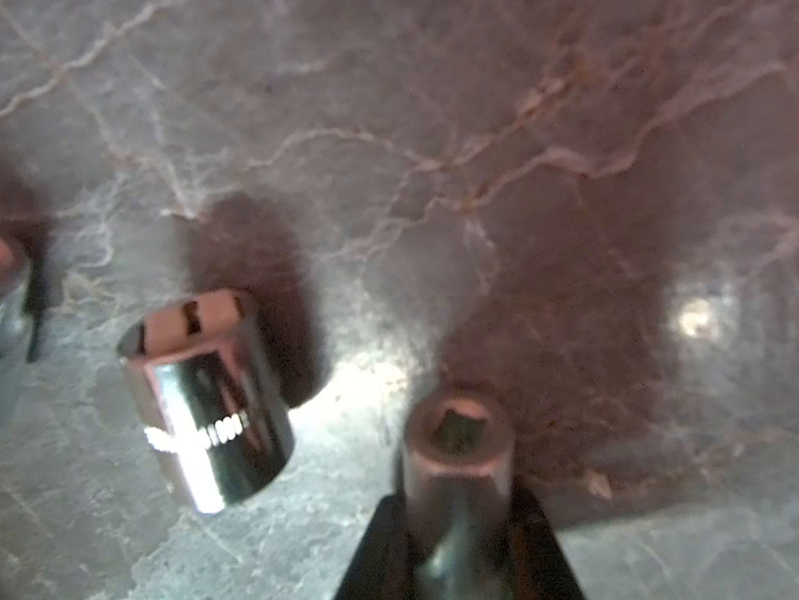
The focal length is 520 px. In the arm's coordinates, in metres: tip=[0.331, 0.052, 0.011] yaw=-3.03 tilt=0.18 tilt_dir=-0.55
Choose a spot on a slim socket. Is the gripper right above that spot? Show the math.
Slim socket: pixel (459, 444)
Going straight down, the gripper lands at: (457, 531)
Error right in the image ≈ 0.001 m
Error up in the image ≈ 0.025 m
Image right, in the arm's axes = (cos(yaw), sin(yaw)) = (cos(-3.03), sin(-3.03)) = (-0.994, -0.111)
Image up, in the arm's axes = (-sin(yaw), cos(yaw)) = (0.111, -0.994)
Move = error right × image right + error up × image up = 0.001 × (-0.994, -0.111) + 0.025 × (0.111, -0.994) = (0.002, -0.025) m
Target = tip + move = (0.331, 0.052) + (0.002, -0.025) = (0.333, 0.027) m
Distance to move = √(0.002² + (-0.025)²) = 0.025 m
Lined up (within 0.02 m)? 0.025 ≥ 0.02, so no
